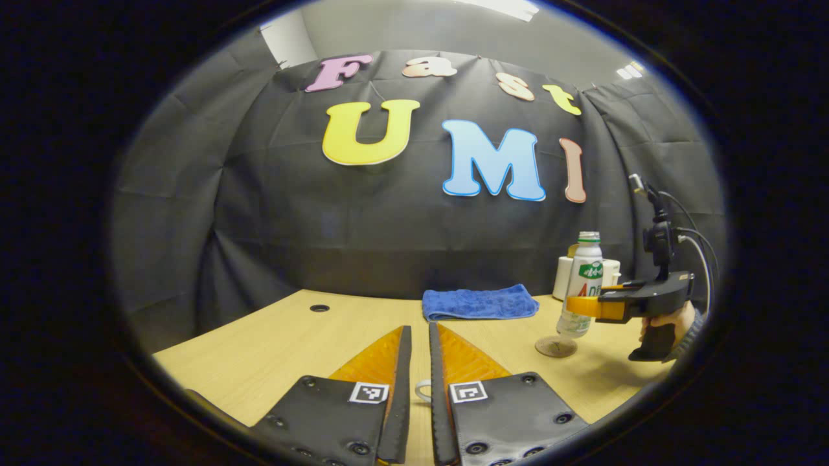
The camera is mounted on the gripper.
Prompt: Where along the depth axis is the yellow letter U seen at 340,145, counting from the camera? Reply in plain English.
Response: The z-distance from the camera to the yellow letter U seen at 340,145 is 25 in.

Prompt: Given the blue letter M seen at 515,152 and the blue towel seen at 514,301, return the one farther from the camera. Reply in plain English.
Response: In terms of distance to the camera, between the blue letter M seen at 515,152 and the blue towel seen at 514,301 the larger belongs to the blue letter M.

